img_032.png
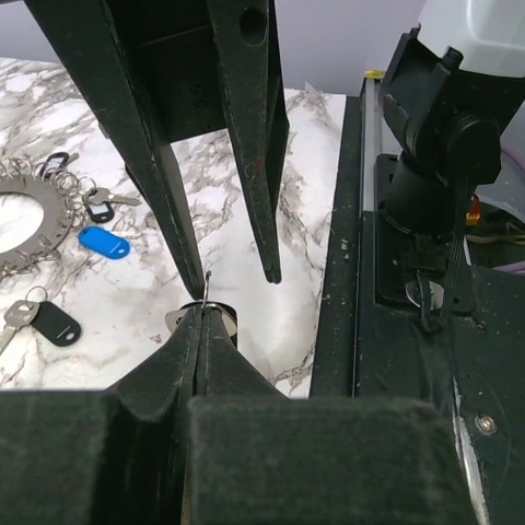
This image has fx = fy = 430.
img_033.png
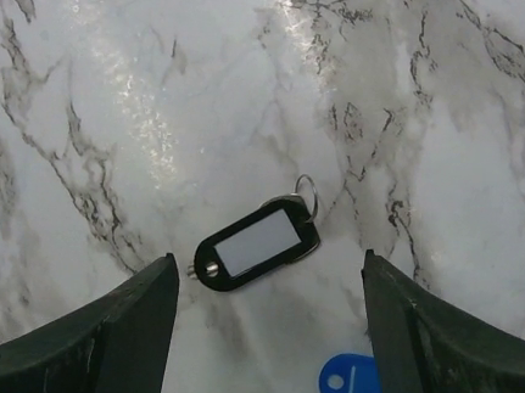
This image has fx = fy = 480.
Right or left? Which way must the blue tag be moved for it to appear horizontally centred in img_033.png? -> left
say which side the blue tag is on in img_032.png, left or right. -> left
